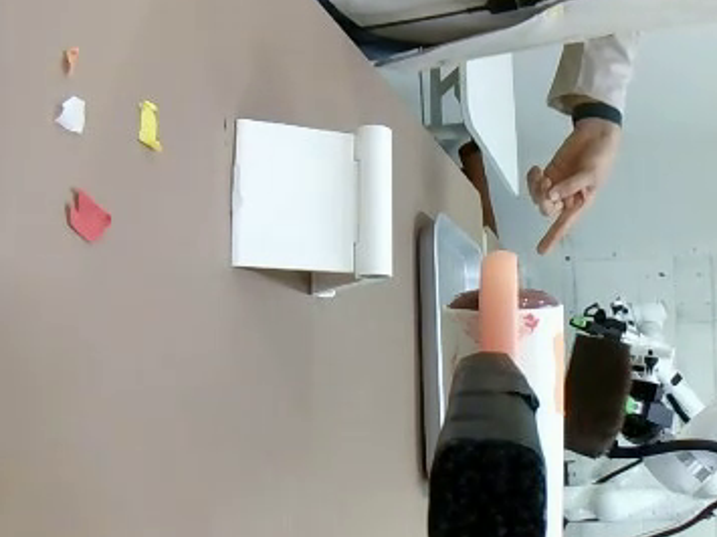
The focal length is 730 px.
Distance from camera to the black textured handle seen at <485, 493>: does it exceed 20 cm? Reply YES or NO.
NO.

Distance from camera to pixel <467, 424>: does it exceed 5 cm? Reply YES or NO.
YES.

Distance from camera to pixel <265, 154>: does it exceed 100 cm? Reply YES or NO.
NO.

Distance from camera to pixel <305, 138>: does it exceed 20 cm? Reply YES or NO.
YES.

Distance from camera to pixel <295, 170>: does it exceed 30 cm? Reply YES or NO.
YES.

